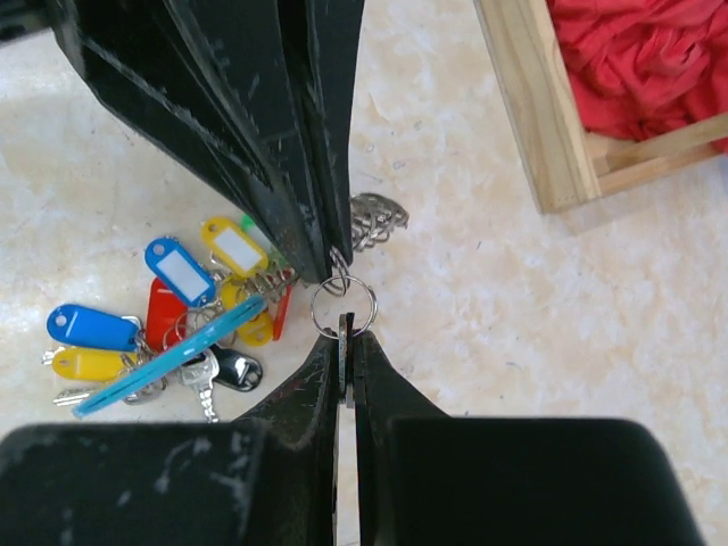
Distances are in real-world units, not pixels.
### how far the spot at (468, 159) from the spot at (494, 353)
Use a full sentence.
The spot at (468, 159) and the spot at (494, 353) are 15.7 cm apart.

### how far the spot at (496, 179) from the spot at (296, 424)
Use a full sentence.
The spot at (496, 179) and the spot at (296, 424) are 33.8 cm apart.

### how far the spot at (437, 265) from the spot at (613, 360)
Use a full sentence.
The spot at (437, 265) and the spot at (613, 360) are 20.4 cm apart.

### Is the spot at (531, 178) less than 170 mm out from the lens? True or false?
false

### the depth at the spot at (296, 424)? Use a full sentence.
In camera coordinates, the spot at (296, 424) has a depth of 7.2 cm.

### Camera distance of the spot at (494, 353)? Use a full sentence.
In camera coordinates, the spot at (494, 353) has a depth of 35.8 cm.

